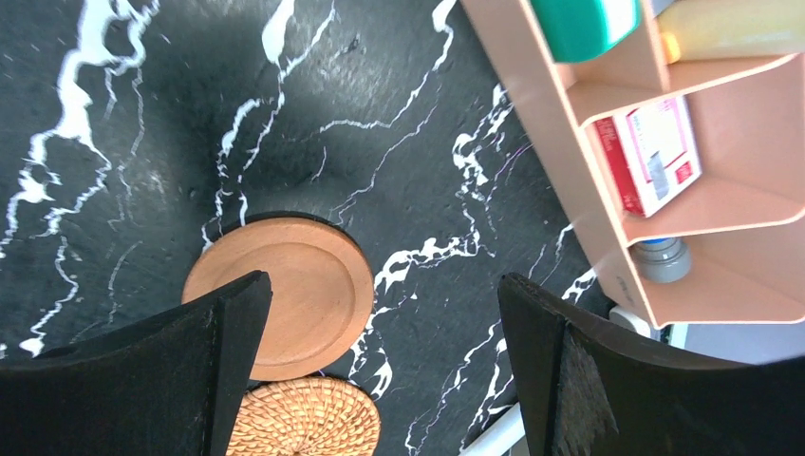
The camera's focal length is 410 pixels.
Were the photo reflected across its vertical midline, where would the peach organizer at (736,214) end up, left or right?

left

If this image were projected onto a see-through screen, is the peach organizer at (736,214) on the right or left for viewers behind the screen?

left

